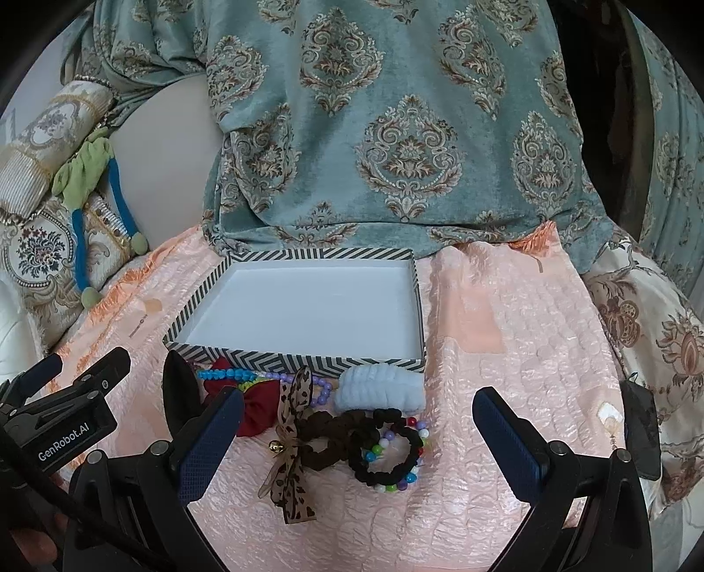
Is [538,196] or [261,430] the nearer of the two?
[261,430]

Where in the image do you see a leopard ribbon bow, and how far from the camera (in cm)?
(292,444), 21.6 cm

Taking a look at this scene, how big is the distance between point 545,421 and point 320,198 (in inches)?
21.16

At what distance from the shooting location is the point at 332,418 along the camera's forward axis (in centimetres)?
23.3

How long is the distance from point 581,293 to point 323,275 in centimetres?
45.1

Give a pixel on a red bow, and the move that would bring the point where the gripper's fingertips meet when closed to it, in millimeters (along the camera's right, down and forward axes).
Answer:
(258, 407), offset (-95, 56, 113)

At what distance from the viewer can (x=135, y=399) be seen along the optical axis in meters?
0.261

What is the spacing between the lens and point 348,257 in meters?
0.442

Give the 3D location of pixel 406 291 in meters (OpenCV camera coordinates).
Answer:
(0.076, -0.032, 0.394)

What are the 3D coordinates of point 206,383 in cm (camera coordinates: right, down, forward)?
(-16.8, 8.1, 26.9)

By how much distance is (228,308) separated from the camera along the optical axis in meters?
0.393

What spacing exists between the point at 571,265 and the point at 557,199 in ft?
0.593

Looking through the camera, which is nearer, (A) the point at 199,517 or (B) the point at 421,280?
(A) the point at 199,517

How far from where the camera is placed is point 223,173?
0.486 meters

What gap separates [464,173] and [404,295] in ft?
0.945

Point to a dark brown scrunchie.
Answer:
(334, 432)

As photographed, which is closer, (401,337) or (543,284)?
(401,337)

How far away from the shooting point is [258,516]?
0.585 feet

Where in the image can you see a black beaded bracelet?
(392, 453)

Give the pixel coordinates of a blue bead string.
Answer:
[224,375]

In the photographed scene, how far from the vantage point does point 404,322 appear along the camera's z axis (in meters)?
0.346

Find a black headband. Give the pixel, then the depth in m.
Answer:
[176,391], 0.239 m

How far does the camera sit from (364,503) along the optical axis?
18.6 cm
